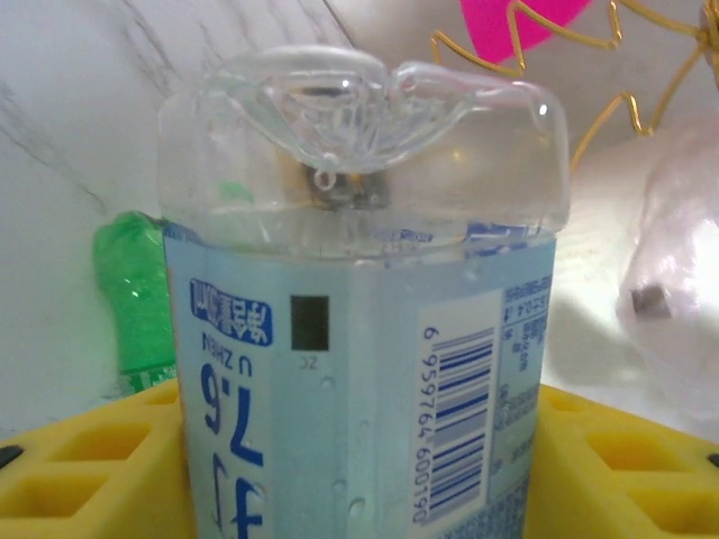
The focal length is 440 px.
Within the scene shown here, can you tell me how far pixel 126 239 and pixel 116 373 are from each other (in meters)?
0.07

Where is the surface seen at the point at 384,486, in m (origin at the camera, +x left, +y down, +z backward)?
(-0.003, 0.027, -0.053)

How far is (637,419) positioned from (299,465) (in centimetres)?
6.0

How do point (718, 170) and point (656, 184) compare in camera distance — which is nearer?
point (718, 170)

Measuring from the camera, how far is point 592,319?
1.207 ft

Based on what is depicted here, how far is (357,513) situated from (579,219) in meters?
0.38

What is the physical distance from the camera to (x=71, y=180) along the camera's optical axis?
0.711 ft

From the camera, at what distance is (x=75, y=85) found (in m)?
0.23

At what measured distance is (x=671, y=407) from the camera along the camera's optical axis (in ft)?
1.32

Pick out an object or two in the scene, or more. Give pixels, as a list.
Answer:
- clear plastic bottle (360,337)

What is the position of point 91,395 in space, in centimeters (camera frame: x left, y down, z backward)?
(12.6, 6.1, -20.6)

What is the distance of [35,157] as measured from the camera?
0.20 metres

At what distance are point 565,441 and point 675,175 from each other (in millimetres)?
343

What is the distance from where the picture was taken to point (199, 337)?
60 mm

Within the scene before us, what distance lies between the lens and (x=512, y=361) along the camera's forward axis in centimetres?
6.2

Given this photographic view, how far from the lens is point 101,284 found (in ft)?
0.71

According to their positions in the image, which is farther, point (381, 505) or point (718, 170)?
point (718, 170)

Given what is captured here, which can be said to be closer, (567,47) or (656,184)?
(656,184)
